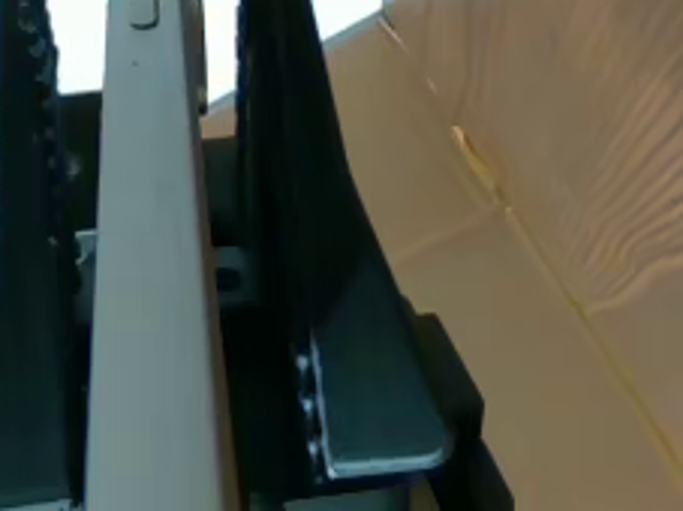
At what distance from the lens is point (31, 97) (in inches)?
5.07

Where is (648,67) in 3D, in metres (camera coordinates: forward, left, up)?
(0.531, -0.151, 0.096)

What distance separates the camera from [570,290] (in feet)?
2.91

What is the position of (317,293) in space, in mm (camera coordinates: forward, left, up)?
(133, 4, -5)

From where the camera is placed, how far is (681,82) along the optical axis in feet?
1.68

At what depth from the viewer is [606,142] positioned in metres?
0.64

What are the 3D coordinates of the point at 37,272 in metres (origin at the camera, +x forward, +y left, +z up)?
(0.123, 0.040, -0.002)

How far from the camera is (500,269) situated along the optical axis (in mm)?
918

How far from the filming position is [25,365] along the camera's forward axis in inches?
4.82

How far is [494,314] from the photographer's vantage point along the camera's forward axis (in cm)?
91.1

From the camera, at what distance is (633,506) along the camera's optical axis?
0.88 m

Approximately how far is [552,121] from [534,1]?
104 mm

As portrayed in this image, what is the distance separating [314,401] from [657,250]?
557mm

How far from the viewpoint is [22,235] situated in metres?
0.12
